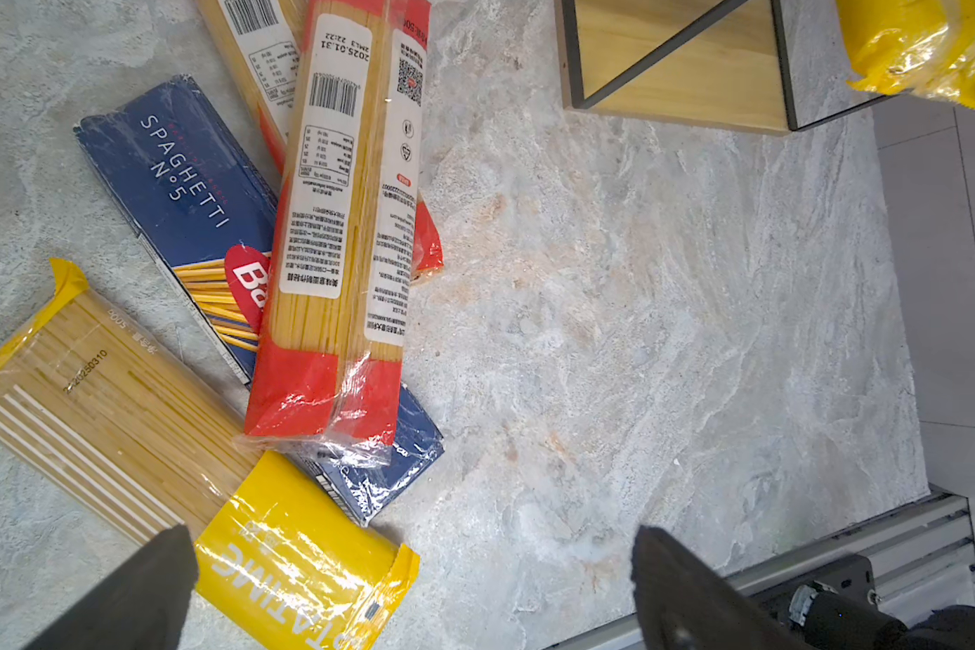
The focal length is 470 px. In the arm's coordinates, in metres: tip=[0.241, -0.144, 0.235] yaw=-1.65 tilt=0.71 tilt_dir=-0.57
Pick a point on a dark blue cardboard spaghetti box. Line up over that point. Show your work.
Dark blue cardboard spaghetti box: at (194, 197)
Spot straight below the gripper: (300, 418)
Error right in the image ≈ -0.059 m
Error up in the image ≈ 0.115 m
Image right, in the arm's axes = (cos(yaw), sin(yaw)) = (cos(-1.65), sin(-1.65)) = (-0.079, -0.997)
Image up, in the arm's axes = (-sin(yaw), cos(yaw)) = (0.997, -0.079)
Move = error right × image right + error up × image up = -0.059 × (-0.079, -0.997) + 0.115 × (0.997, -0.079) = (0.119, 0.050) m
Goal = tip + move = (0.241, -0.144) + (0.119, 0.050) = (0.360, -0.094) m
Distance to move = √(0.119² + 0.050²) = 0.129 m
Lined up already (within 0.02 m)? 0.129 ≥ 0.02, so no
